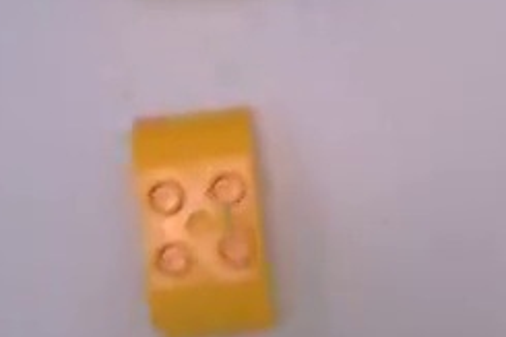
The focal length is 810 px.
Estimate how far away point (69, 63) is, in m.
0.231
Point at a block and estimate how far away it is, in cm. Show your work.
Location: (203, 224)
Endpoints: (189, 115), (215, 335)
Size in pixels = sqrt((215 - 189)^2 + (335 - 115)^2) = 222 px
Physical size ≈ 5.9 cm
Distance = focal length * physical size / size in pixels = 810 * 5.9 / 222 = 21.5 cm
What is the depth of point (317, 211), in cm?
23.2
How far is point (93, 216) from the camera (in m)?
0.227
